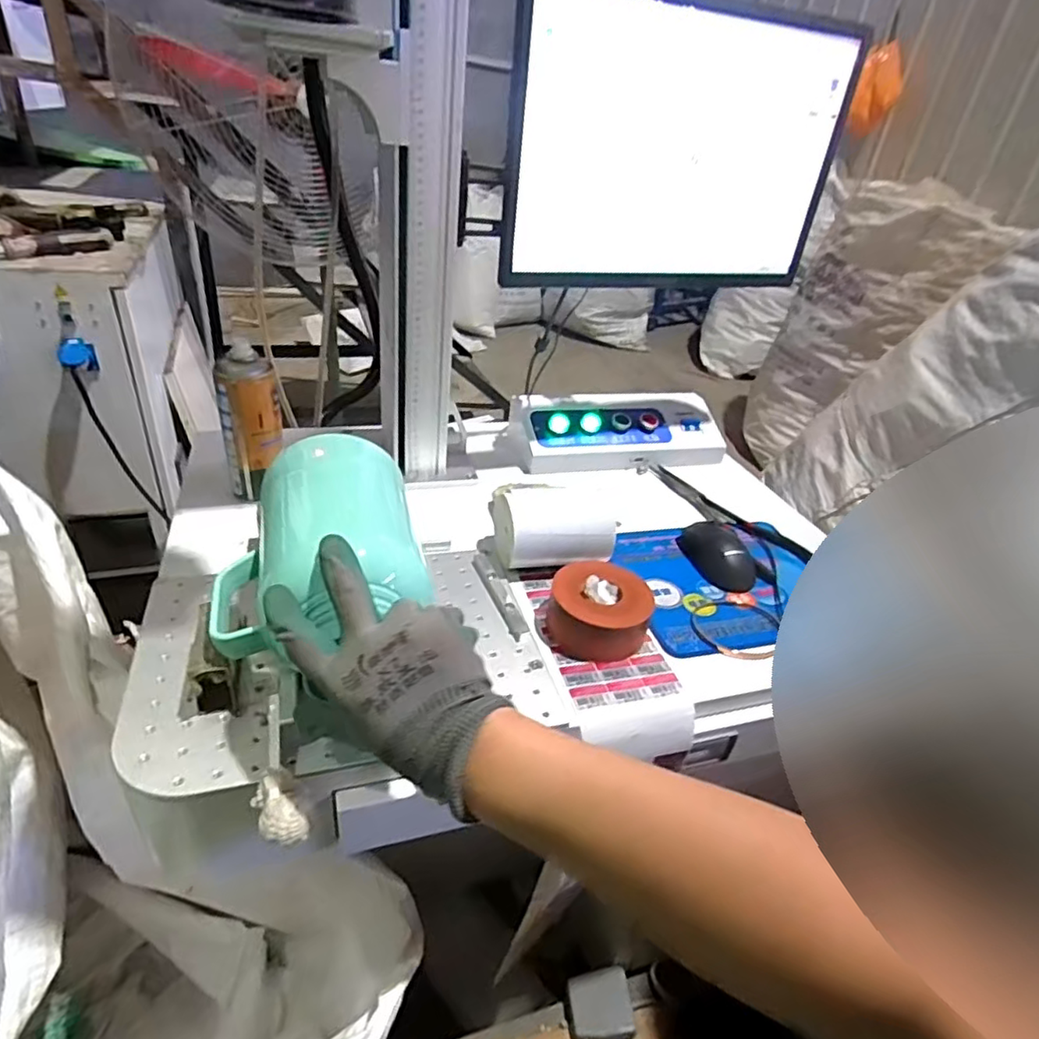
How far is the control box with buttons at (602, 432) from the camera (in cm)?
92.8
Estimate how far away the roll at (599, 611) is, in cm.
59.7
